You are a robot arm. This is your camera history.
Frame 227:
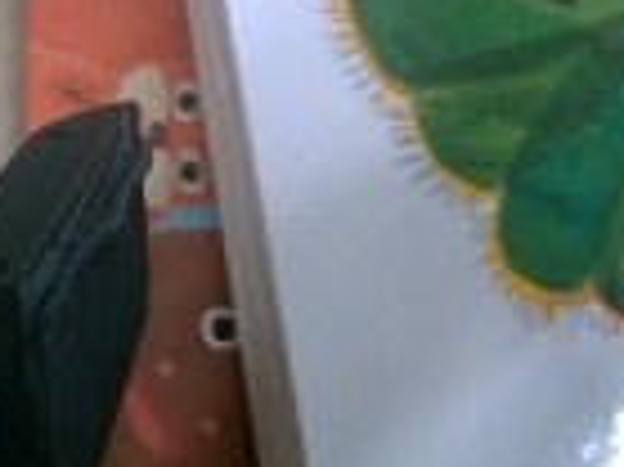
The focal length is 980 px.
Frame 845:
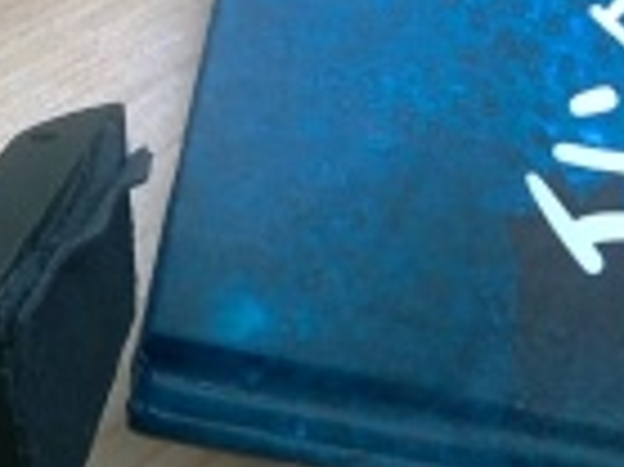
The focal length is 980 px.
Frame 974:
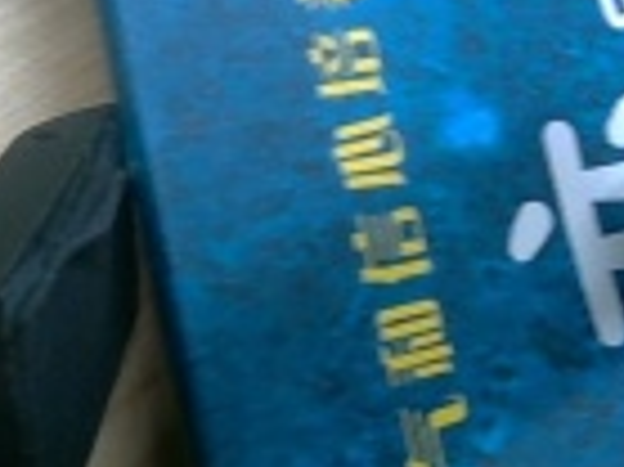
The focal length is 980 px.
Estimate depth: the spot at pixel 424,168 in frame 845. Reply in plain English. Close to 10.7 cm.
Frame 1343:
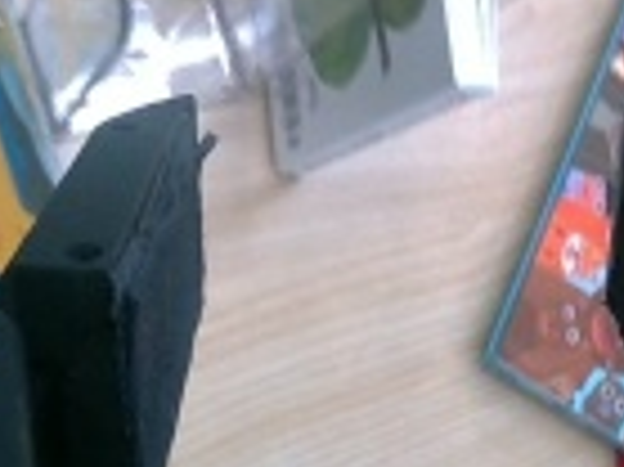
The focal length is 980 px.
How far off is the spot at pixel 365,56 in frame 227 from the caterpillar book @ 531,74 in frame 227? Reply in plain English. Estimated: 2.2 cm.
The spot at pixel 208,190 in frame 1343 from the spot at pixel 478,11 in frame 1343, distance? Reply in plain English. They're about 14.4 cm apart.
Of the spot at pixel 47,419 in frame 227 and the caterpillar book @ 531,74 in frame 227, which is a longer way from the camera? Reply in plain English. The caterpillar book @ 531,74 in frame 227, it's more distant.
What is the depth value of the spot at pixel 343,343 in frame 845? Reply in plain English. Depth: 10.9 cm.
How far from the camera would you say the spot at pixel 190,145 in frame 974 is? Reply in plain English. Approximately 8.8 cm.
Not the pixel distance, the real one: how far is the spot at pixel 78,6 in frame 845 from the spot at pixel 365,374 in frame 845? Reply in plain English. It comes to 7.7 cm.
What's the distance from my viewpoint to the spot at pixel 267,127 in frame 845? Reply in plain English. 10.4 cm, roughly.
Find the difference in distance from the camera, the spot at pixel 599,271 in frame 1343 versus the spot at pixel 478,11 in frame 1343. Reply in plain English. The gap is 15.0 cm.
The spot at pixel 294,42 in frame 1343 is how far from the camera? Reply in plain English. Maybe 36.5 cm.
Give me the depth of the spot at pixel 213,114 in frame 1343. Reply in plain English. I'd estimate 39.2 cm.
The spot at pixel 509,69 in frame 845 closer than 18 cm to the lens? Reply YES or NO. YES
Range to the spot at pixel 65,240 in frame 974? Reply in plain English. Its depth is about 7.5 cm.
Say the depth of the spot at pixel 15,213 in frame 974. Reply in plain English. Around 7.5 cm.
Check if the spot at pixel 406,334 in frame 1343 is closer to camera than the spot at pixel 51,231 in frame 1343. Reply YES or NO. NO
